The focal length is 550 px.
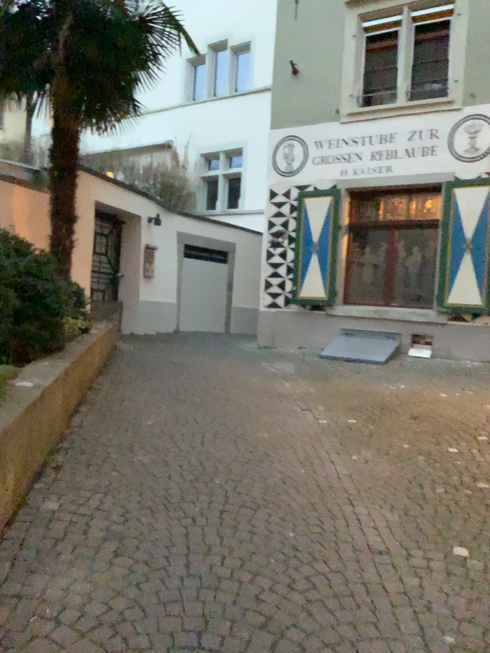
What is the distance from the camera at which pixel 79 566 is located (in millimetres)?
2160

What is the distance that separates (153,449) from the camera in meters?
3.60

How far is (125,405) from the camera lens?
15.0 ft

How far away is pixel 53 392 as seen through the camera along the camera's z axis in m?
3.22

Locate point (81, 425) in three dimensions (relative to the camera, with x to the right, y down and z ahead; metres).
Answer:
(-1.15, 0.76, 3.87)

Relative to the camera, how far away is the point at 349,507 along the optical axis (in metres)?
3.03

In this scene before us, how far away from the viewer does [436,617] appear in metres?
2.09

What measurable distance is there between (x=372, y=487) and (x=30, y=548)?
6.57 feet

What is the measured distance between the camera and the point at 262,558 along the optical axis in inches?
93.8

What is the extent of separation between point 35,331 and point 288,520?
229 centimetres

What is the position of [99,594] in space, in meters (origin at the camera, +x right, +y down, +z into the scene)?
(-0.53, 1.01, 2.00)

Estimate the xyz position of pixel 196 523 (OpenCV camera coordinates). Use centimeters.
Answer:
(-23, 98, 263)

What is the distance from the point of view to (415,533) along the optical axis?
2758mm

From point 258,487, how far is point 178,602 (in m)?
1.20

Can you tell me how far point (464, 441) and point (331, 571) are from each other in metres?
2.31

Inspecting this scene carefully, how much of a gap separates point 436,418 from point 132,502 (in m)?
3.08

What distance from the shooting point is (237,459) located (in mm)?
3613
